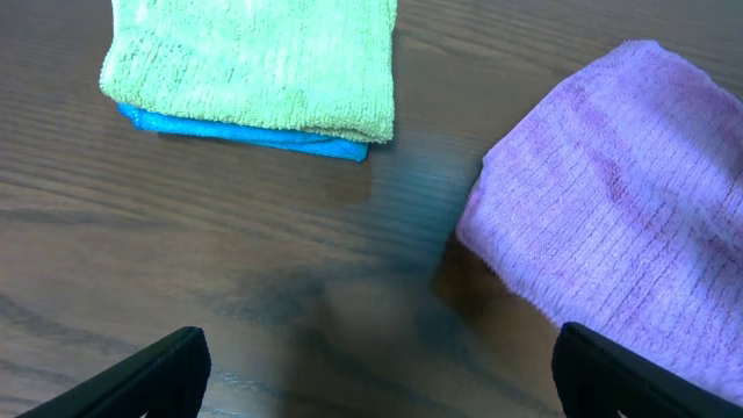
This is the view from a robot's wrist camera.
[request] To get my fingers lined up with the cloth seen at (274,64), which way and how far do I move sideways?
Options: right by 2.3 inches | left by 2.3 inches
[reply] left by 2.3 inches
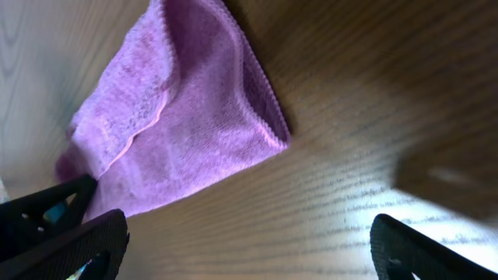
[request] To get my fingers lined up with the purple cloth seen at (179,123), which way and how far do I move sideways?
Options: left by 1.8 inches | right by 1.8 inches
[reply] left by 1.8 inches
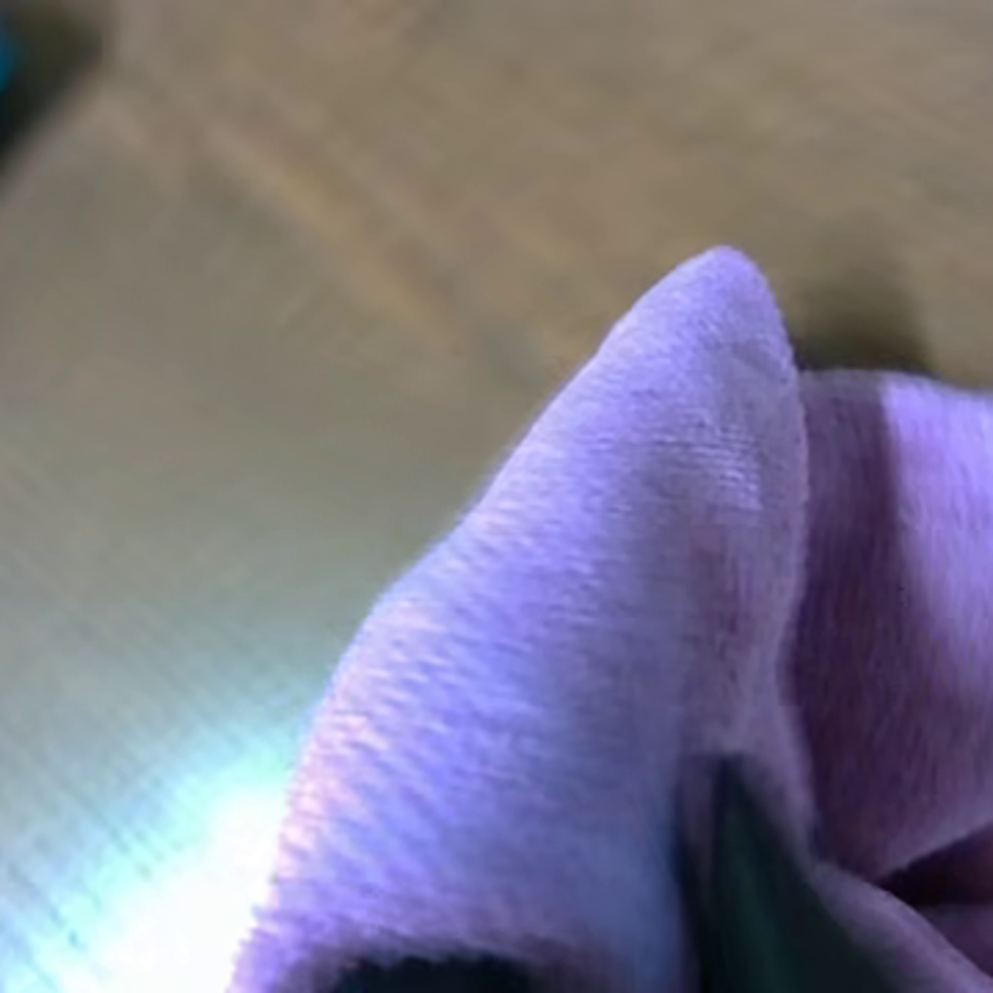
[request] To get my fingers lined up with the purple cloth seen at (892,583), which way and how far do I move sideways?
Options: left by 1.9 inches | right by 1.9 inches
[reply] right by 1.9 inches
